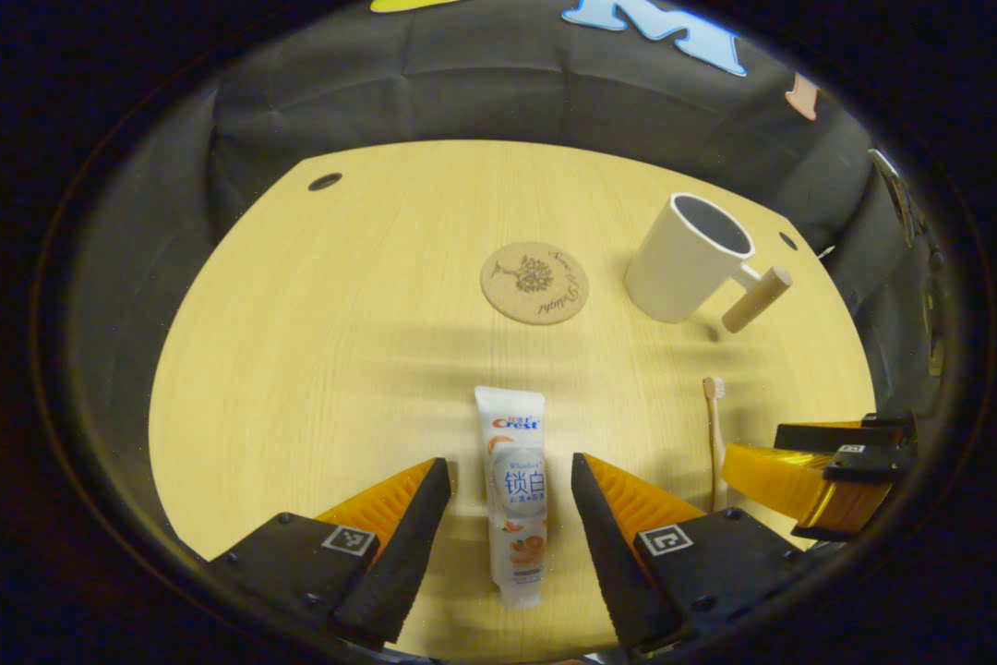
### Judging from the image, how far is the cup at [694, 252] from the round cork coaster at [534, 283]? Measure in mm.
126 millimetres

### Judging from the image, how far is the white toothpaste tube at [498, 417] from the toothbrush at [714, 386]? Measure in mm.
180 millimetres

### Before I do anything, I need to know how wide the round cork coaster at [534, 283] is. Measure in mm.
88 millimetres

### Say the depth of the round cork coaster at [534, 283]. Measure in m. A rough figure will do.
0.23 metres

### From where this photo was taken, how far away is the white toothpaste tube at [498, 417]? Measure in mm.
154 millimetres

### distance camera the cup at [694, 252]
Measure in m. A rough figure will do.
0.16 metres

